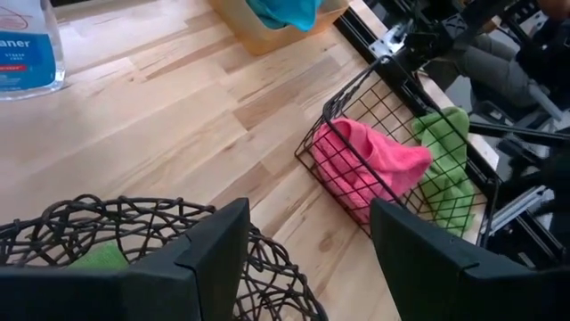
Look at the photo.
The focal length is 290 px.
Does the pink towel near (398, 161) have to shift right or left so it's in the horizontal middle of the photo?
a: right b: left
b
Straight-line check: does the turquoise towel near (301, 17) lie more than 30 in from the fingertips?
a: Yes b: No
b
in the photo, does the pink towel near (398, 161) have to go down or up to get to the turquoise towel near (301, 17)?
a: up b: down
a
